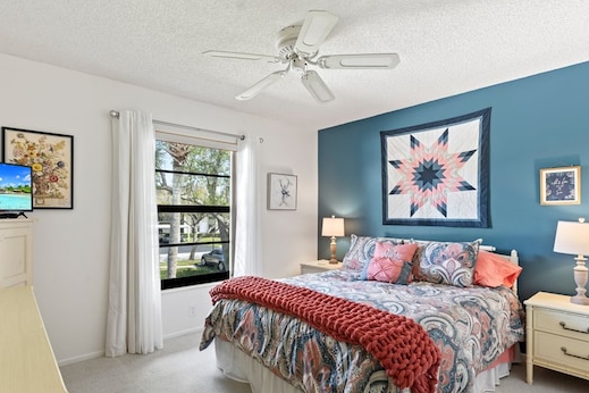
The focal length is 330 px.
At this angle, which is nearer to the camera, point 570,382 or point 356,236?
point 570,382

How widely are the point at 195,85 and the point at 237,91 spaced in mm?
419

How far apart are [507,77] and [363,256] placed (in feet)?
6.80

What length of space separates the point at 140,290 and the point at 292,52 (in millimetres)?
2417

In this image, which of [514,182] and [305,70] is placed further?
[514,182]

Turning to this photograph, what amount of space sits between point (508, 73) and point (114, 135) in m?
3.55

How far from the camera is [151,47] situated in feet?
7.96

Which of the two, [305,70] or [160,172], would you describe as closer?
[305,70]

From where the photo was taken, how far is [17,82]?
2517 millimetres

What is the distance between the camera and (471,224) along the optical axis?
3438 mm

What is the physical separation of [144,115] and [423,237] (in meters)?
3.18

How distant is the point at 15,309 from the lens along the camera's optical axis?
1450mm

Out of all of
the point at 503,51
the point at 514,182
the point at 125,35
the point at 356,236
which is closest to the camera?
the point at 125,35

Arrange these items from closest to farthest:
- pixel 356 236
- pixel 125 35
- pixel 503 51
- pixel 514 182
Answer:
pixel 125 35
pixel 503 51
pixel 514 182
pixel 356 236

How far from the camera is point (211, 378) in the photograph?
250 cm

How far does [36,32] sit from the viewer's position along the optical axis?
2.18 m

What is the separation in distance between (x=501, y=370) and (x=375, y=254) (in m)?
1.29

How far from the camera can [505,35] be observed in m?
2.44

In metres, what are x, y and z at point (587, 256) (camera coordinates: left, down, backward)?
(-2.24, 0.47, -2.73)

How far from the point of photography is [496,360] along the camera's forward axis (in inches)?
101

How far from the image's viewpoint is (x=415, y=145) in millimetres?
3865

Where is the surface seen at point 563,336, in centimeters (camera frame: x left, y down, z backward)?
(-192, 101, -250)

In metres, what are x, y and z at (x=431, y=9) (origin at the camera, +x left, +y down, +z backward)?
(-0.80, -1.10, -2.10)
